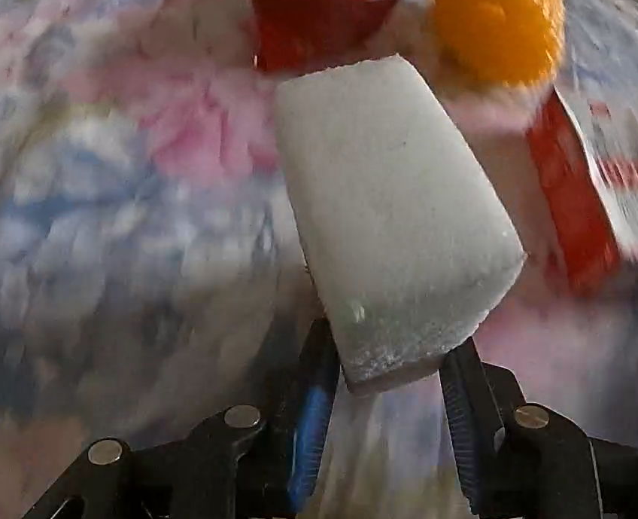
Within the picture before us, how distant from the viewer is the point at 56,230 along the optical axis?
14.8 cm

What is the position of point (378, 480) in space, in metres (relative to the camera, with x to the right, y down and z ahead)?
(0.015, 0.064, 0.123)

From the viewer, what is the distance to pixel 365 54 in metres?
0.206

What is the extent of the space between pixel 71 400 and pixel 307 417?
83mm

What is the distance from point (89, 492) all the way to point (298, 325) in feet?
0.281

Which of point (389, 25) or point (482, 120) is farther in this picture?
point (389, 25)

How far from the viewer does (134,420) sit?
0.123 metres

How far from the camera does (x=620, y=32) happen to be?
0.849 feet

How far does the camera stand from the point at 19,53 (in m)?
0.185

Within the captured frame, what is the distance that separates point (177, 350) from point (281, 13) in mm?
142

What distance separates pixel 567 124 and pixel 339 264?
0.137 meters

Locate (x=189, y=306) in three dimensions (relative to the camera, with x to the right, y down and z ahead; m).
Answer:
(-0.041, 0.015, 0.142)

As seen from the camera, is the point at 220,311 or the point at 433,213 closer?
the point at 433,213

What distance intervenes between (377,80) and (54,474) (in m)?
0.138

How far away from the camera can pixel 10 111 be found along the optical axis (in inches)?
6.64

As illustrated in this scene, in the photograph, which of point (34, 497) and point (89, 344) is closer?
point (34, 497)

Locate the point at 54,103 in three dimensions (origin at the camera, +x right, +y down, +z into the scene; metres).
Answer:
(-0.119, -0.064, 0.173)

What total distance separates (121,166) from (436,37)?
0.169 meters

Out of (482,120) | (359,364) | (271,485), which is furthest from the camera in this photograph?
(482,120)

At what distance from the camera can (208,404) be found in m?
0.128

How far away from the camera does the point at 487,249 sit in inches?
2.94

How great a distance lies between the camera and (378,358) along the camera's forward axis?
95mm

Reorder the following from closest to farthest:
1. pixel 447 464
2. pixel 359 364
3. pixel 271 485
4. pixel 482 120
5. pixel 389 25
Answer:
pixel 271 485 → pixel 359 364 → pixel 447 464 → pixel 482 120 → pixel 389 25
